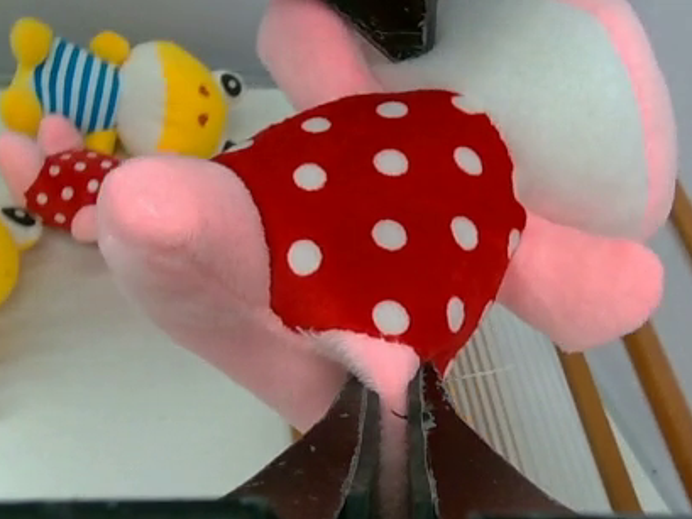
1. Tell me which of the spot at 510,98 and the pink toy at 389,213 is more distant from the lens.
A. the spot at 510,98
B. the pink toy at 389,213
A
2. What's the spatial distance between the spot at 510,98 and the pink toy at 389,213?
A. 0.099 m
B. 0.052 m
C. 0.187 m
B
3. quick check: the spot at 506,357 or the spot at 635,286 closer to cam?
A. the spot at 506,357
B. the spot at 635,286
B
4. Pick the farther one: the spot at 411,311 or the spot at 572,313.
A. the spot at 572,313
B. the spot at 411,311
A
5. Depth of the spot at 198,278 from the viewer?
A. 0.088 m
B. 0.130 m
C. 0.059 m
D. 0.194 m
B
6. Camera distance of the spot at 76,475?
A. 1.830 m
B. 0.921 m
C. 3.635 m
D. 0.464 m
D
